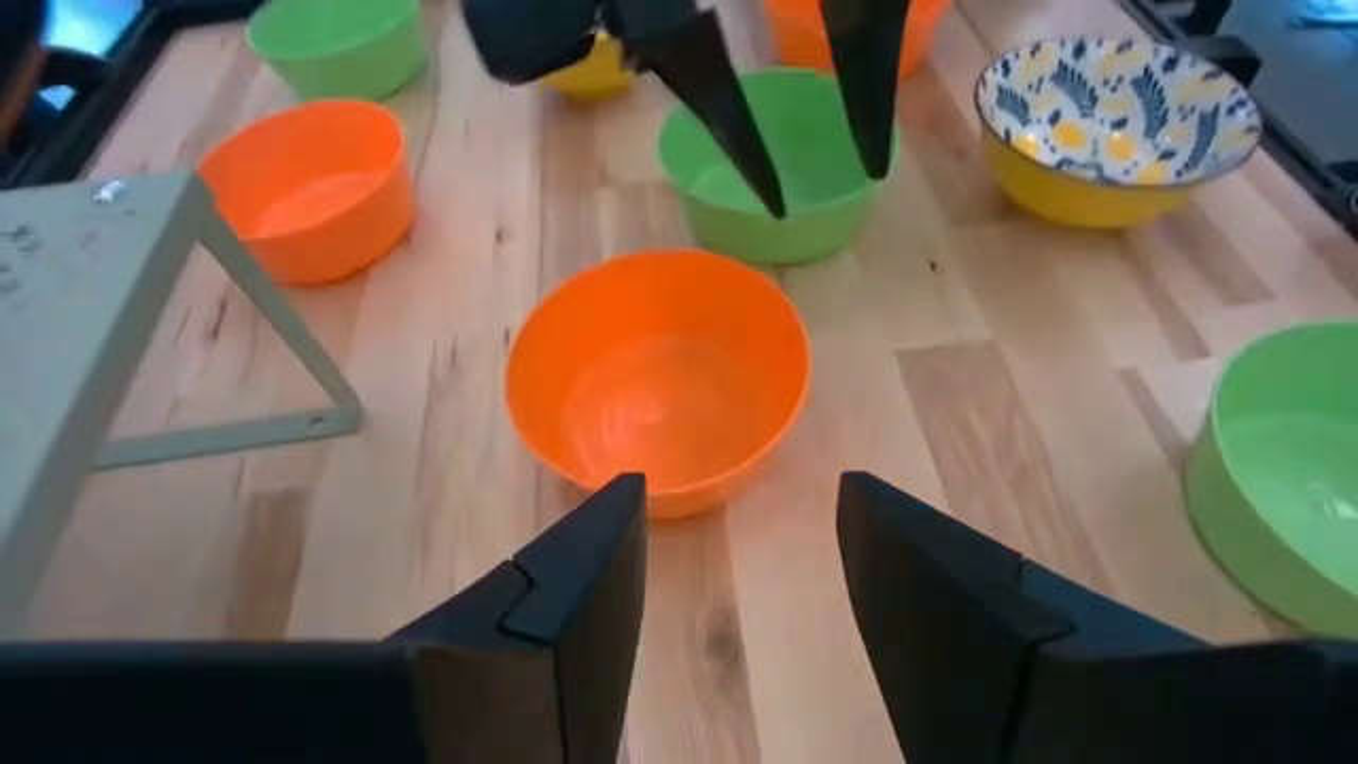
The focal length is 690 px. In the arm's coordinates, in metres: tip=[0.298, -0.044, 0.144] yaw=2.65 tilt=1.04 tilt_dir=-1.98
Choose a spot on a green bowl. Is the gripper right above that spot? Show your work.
Green bowl: at (1269, 476)
Spot straight below the gripper: (781, 734)
Error right in the image ~ 0.194 m
Error up in the image ~ 0.083 m
Image right, in the arm's axes = (cos(yaw), sin(yaw)) = (cos(2.65), sin(2.65)) = (-0.882, 0.472)
Image up, in the arm's axes = (-sin(yaw), cos(yaw)) = (-0.472, -0.882)
Move = error right * image right + error up * image up = 0.194 * (-0.882, 0.472) + 0.083 * (-0.472, -0.882) = (-0.210, 0.018) m
New position = tip + move = (0.298, -0.044) + (-0.210, 0.018) = (0.088, -0.026) m
Distance to move = sqrt((-0.210)**2 + 0.018**2) = 0.211 m
Lined up (within 0.02 m)? 0.211 >= 0.02, so no
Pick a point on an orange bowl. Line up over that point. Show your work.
Orange bowl: at (308, 172)
Spot straight below the gripper: (781, 734)
Error right in the image ~ -0.256 m
Error up in the image ~ 0.311 m
Image right, in the arm's axes = (cos(yaw), sin(yaw)) = (cos(2.65), sin(2.65)) = (-0.882, 0.472)
Image up, in the arm's axes = (-sin(yaw), cos(yaw)) = (-0.472, -0.882)
Move = error right * image right + error up * image up = -0.256 * (-0.882, 0.472) + 0.311 * (-0.472, -0.882) = (0.079, -0.395) m
New position = tip + move = (0.298, -0.044) + (0.079, -0.395) = (0.377, -0.439) m
Distance to move = sqrt(0.079**2 + (-0.395)**2) = 0.403 m
Lined up before the move (within 0.02 m)? 0.403 >= 0.02, so no
